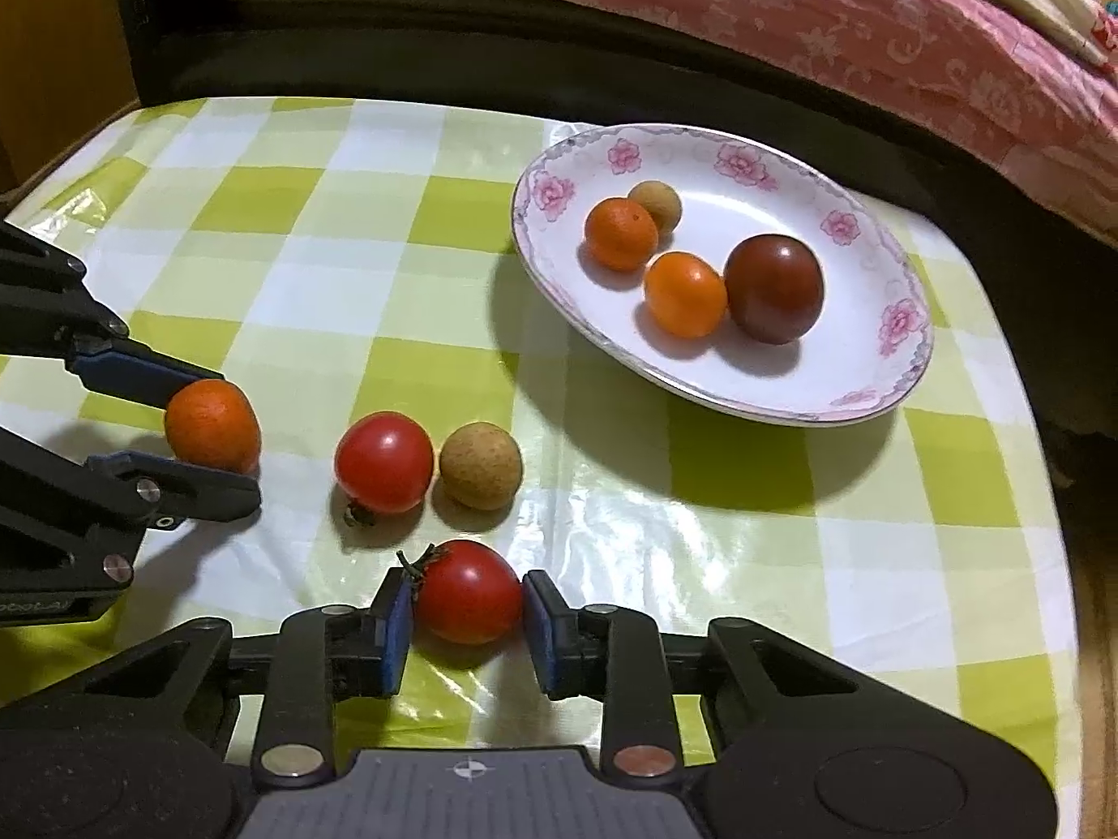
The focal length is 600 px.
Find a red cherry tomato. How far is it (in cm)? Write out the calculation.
Position in the image: (386, 449)
Edges: (384, 411), (384, 514)
Size in the image = 514 - 411 = 103 px
Actual size ≈ 3.0 cm
Depth = focal length · actual size / size in the image = 600 · 3.0 / 103 = 17.5 cm
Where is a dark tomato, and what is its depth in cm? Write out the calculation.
Position in the image: (471, 596)
Edges: (463, 644), (477, 542)
Size in the image = √((477 - 463)² + (644 - 542)²) = 103 px
Actual size ≈ 2.6 cm
Depth = focal length · actual size / size in the image = 600 · 2.6 / 103 = 15.1 cm
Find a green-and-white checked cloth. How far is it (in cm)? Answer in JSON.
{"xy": [323, 252], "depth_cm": 25.1}
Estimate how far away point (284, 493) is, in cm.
18.7
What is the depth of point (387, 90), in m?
0.322
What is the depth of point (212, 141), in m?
0.304
